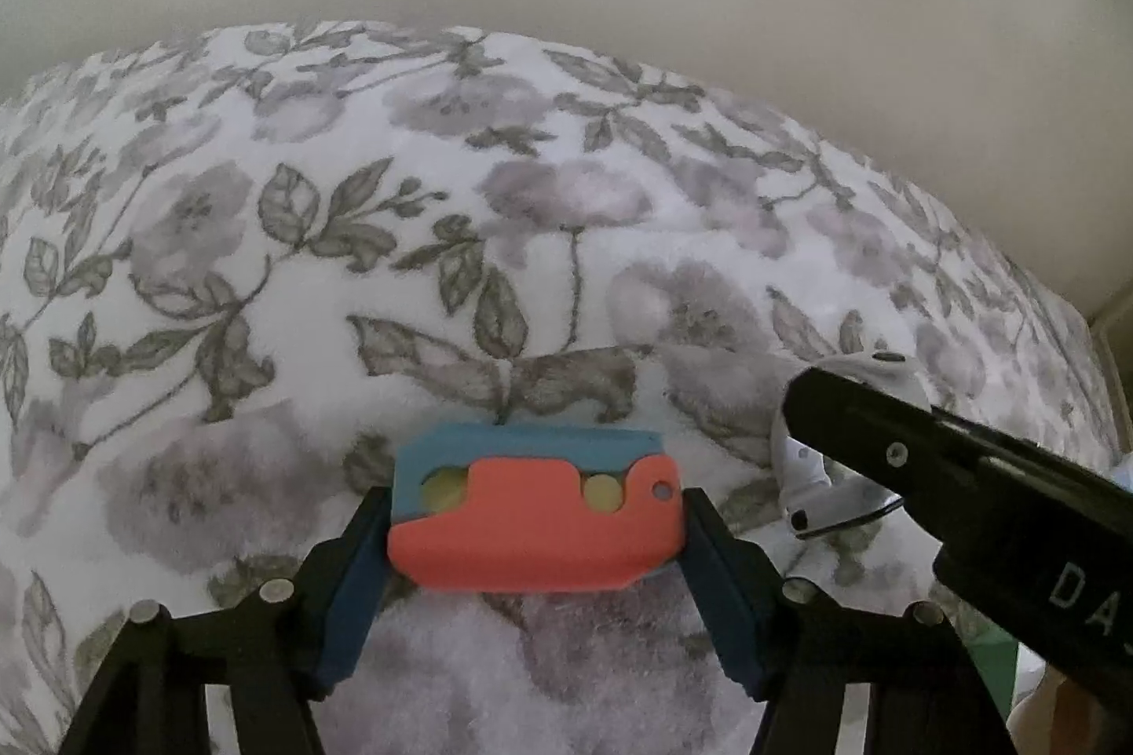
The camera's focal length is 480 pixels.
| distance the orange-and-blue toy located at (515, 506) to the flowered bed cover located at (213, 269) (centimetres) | 13.5 |
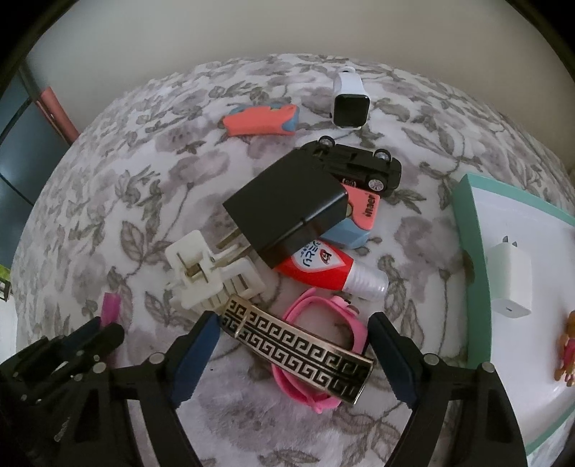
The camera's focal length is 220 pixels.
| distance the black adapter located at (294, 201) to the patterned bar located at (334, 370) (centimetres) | 7.7 |
